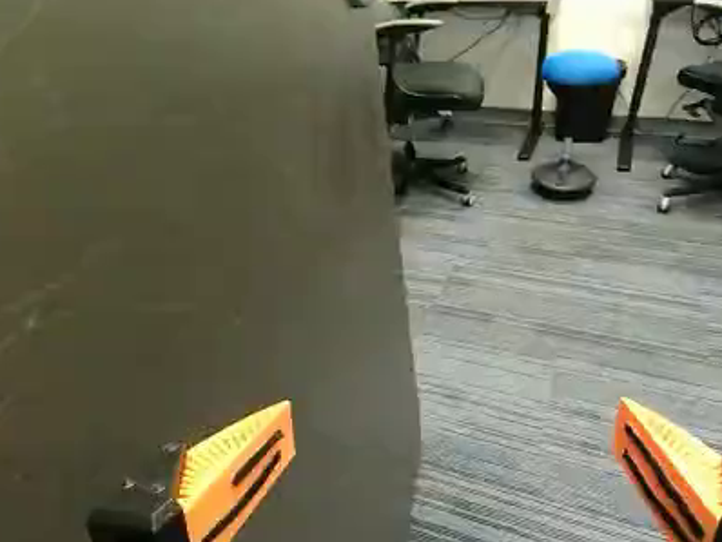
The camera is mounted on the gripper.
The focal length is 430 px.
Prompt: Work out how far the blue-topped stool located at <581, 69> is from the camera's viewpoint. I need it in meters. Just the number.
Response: 1.66

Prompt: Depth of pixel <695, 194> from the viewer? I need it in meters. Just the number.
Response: 1.90

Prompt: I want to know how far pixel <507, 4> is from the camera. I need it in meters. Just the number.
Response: 2.03

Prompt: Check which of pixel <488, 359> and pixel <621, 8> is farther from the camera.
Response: pixel <621, 8>

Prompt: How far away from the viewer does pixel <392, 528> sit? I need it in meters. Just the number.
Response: 0.75

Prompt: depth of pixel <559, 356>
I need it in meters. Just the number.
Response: 1.25

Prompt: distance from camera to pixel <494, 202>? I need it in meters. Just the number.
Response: 2.10

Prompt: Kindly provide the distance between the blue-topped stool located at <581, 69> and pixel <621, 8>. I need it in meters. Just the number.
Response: 1.01

